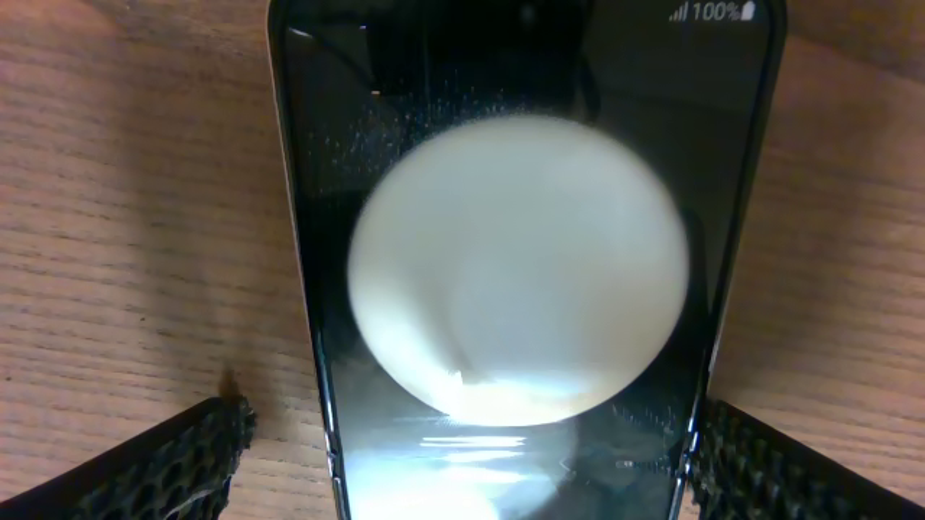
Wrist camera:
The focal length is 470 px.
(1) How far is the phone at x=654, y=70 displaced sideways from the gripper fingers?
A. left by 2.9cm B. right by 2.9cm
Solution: B
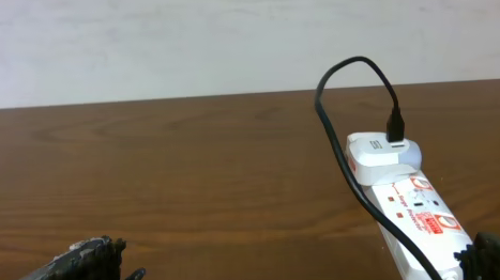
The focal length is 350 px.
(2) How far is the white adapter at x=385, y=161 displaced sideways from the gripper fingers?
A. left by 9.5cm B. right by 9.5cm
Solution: B
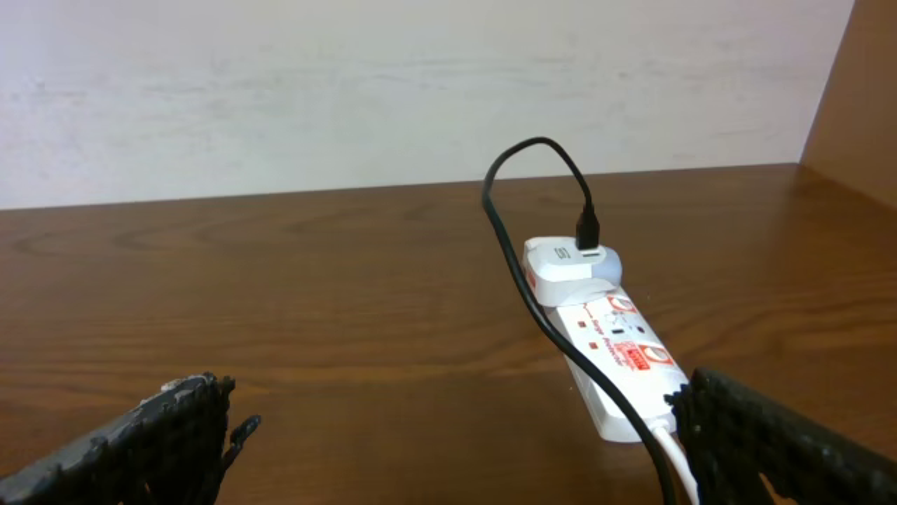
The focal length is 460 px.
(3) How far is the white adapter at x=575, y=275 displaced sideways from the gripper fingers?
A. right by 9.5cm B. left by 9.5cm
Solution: A
